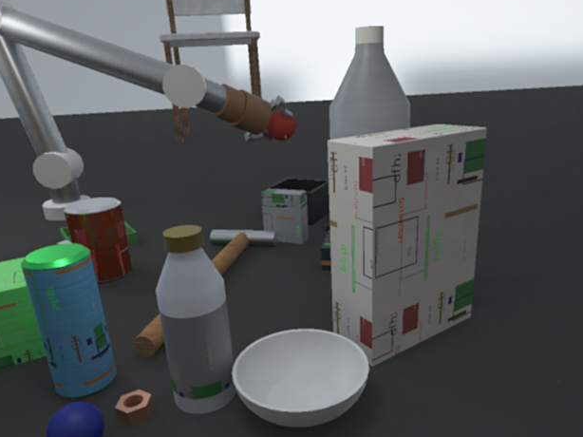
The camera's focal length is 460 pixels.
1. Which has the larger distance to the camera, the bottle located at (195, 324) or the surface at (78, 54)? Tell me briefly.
The surface at (78, 54).
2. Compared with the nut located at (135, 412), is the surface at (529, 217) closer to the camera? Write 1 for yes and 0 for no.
0
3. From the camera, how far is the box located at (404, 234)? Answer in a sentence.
The camera is 41.2 cm from the box located at (404, 234).
